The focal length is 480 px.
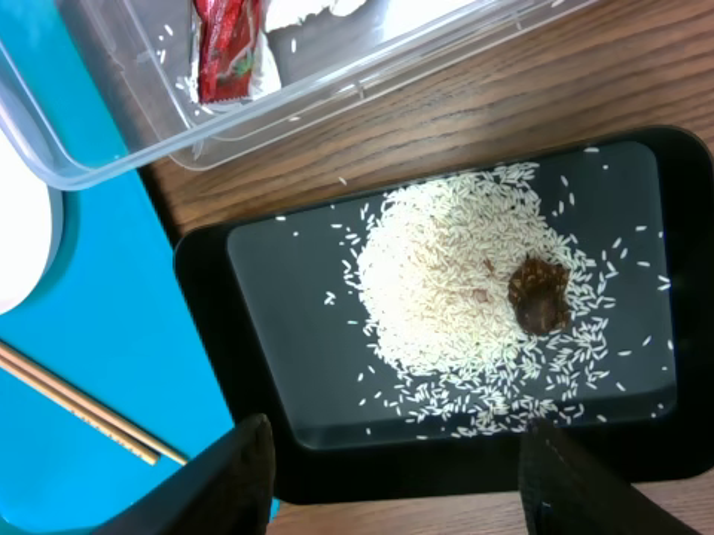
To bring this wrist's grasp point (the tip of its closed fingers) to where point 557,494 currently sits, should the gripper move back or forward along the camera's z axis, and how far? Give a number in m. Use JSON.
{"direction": "back", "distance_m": 0.022}

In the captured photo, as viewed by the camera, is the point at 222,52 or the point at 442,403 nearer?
the point at 222,52

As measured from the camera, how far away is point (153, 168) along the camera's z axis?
11.87 inches

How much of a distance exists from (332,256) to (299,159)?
0.192 feet

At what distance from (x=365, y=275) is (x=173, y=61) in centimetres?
15.7

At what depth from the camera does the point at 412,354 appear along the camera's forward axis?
0.297 meters

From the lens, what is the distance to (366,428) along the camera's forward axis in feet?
1.068

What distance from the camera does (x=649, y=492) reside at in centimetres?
29.1

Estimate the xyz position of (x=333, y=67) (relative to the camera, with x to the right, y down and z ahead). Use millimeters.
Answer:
(-11, -103, 250)

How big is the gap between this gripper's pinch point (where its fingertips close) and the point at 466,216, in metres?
0.185

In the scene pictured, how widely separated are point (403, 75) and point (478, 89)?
0.039m

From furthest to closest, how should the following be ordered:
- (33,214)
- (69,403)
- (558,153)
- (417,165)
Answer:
(69,403) > (33,214) > (417,165) > (558,153)

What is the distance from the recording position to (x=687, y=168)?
0.209 meters

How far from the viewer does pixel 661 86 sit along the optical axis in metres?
0.221

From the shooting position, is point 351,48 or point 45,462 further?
point 45,462

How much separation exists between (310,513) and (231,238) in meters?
0.216

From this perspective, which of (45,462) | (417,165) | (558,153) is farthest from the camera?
(45,462)

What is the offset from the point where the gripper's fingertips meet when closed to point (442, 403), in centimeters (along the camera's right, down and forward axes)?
(4.7, 5.2, 21.0)

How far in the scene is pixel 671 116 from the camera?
22.4 cm

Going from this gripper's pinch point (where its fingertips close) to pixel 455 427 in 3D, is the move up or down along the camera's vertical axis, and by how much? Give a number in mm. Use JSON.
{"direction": "down", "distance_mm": 69}

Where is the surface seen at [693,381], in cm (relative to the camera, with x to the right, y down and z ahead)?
(18.7, 6.3, 25.2)

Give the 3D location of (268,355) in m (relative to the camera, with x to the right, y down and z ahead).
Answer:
(-0.058, 0.058, 0.324)

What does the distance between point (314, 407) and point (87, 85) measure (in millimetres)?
239

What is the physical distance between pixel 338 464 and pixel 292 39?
266mm

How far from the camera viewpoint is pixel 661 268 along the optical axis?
0.805 feet

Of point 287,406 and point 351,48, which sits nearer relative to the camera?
point 351,48

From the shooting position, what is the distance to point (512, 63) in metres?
0.234
